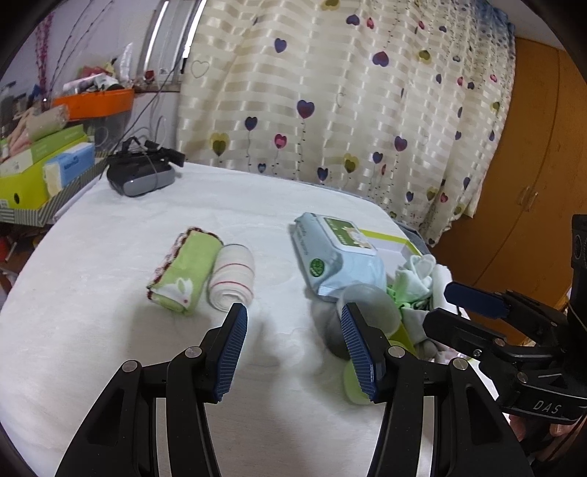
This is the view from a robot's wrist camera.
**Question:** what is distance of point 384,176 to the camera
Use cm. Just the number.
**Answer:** 87.3

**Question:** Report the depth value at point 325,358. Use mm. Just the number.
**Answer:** 218

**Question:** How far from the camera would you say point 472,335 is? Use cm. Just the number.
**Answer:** 8.5

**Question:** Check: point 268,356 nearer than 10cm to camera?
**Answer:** No.

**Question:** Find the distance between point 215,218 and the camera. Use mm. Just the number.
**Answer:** 356

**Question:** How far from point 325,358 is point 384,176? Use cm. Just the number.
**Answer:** 85.8

